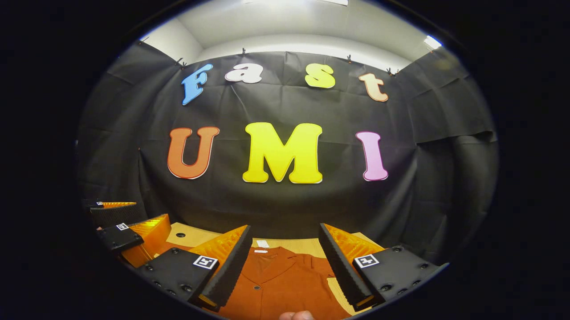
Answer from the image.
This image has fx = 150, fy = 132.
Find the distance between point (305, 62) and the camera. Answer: Approximately 0.723 metres.
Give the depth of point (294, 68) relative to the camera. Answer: Approximately 0.711 metres.
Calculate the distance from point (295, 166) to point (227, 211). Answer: Approximately 0.411 metres.
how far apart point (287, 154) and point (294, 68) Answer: Approximately 0.639 metres.
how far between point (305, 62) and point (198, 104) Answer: Approximately 0.737 metres.
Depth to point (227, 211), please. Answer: Approximately 0.626 metres.
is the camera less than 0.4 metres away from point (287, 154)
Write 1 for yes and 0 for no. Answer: 0
